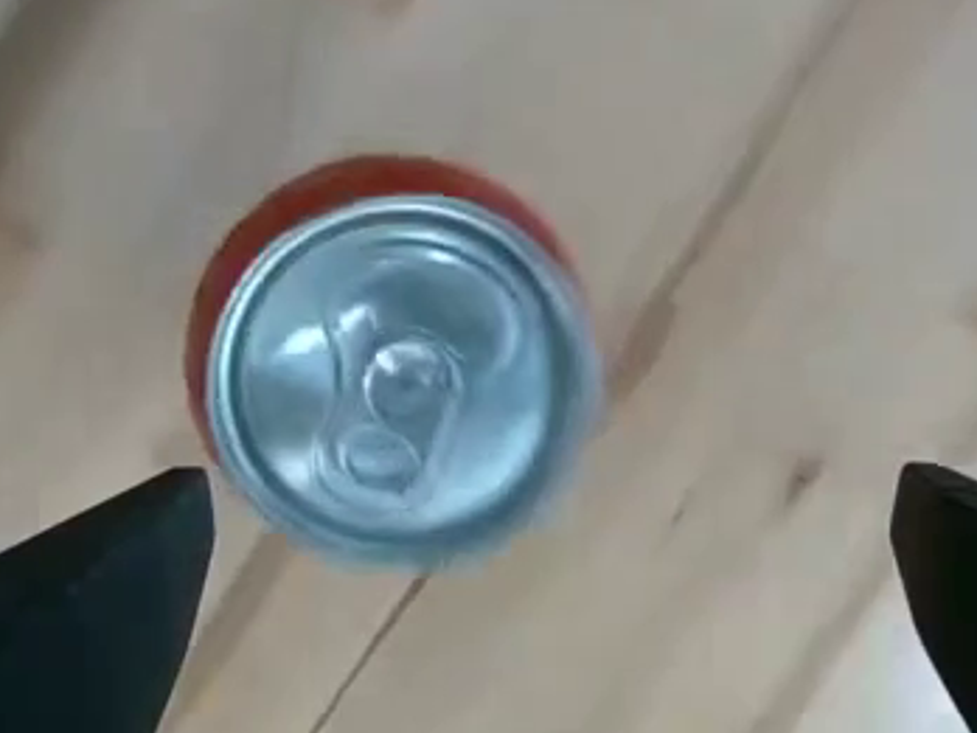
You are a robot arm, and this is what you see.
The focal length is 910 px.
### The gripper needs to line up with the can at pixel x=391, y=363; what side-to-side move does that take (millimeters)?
22 to the left

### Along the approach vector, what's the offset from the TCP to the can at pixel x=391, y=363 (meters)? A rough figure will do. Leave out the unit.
0.02

